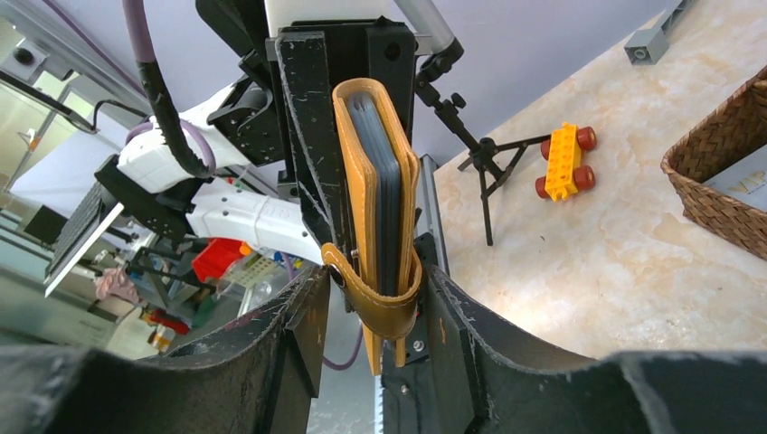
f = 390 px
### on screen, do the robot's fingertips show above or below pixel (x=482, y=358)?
above

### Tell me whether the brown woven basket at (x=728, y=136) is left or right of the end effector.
right

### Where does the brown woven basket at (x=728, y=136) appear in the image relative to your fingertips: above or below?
above

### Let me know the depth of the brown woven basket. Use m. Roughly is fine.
0.33

